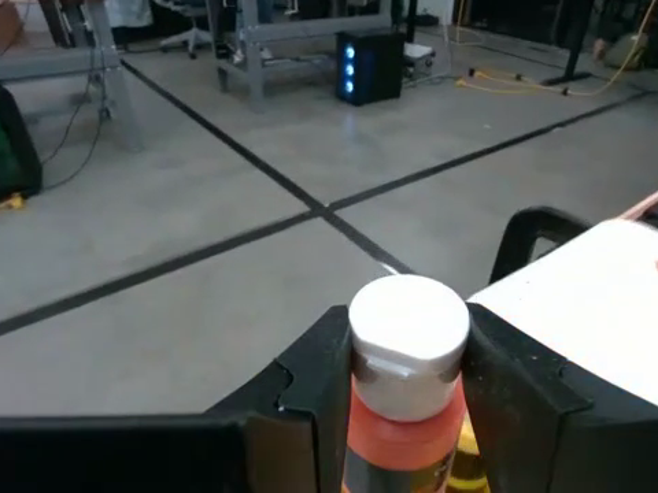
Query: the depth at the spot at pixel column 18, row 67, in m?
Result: Approximately 2.281 m
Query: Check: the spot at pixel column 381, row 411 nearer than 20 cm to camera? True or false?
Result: True
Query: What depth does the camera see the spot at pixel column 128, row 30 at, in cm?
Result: Approximately 452.1 cm
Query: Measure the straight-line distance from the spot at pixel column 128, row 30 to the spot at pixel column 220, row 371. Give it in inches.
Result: Approximately 169.6 in
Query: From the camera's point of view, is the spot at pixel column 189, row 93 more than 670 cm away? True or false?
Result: False
